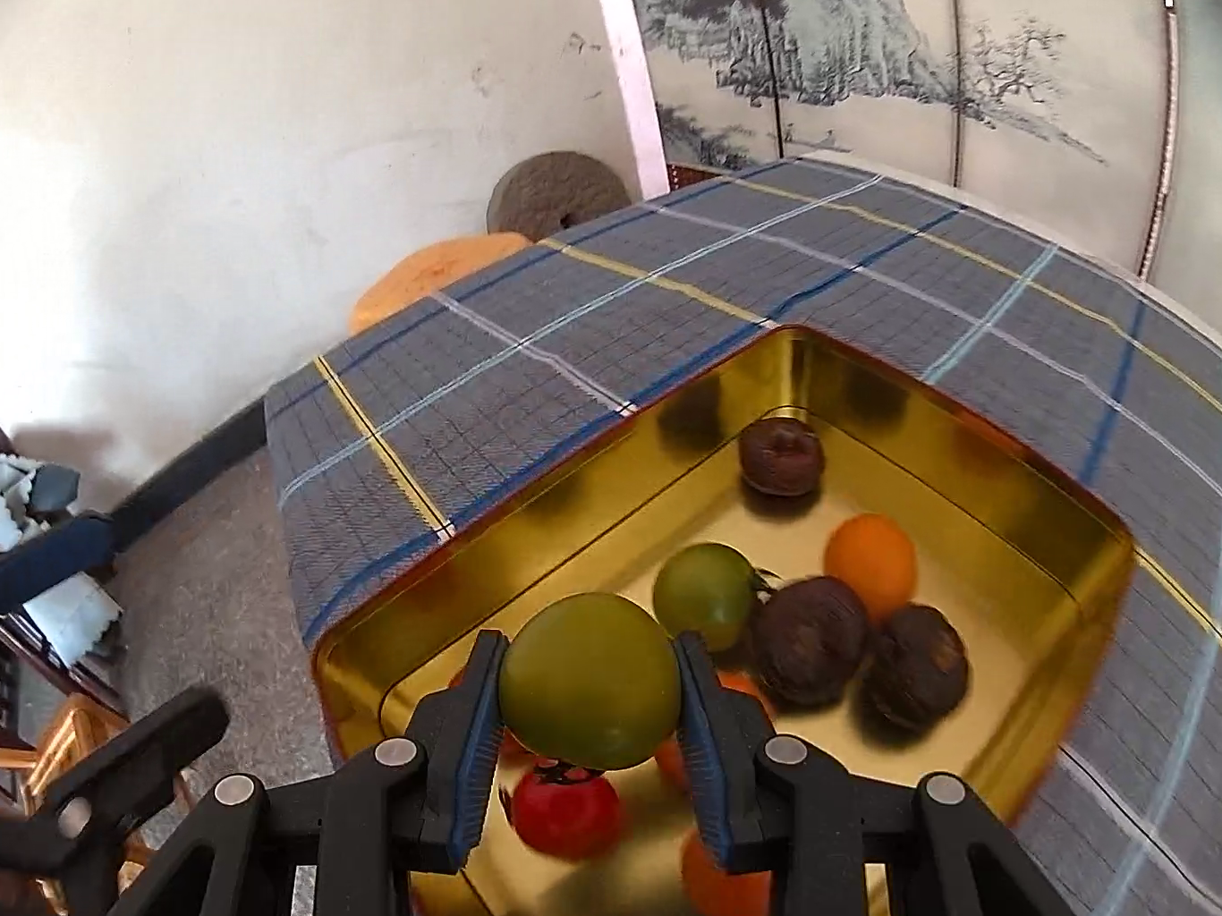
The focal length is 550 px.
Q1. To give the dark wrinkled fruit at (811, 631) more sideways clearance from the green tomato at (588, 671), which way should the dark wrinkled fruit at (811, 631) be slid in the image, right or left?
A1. right

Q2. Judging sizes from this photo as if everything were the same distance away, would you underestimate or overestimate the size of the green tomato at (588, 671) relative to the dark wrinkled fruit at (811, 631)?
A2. overestimate

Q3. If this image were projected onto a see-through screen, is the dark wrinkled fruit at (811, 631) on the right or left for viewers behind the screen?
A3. left

